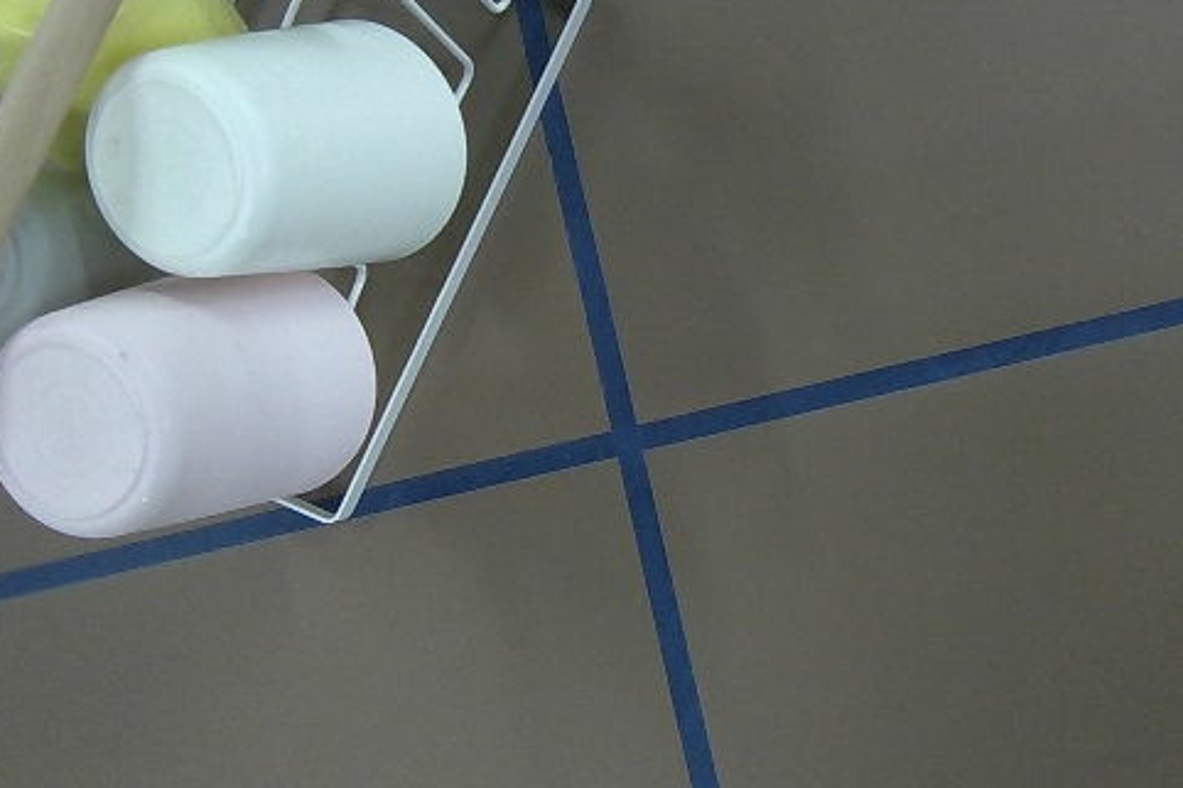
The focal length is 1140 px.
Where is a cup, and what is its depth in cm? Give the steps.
Position in the image: (160, 403)
Edges: (149, 286), (209, 513)
Size in pixels = sqrt((209 - 149)^2 + (513 - 286)^2) = 235 px
Real size: about 6.1 cm
Distance = focal length * real size / size in pixels = 1140 * 6.1 / 235 = 29.6 cm
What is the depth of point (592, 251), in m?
0.438
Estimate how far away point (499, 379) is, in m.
0.436
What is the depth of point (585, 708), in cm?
42.7
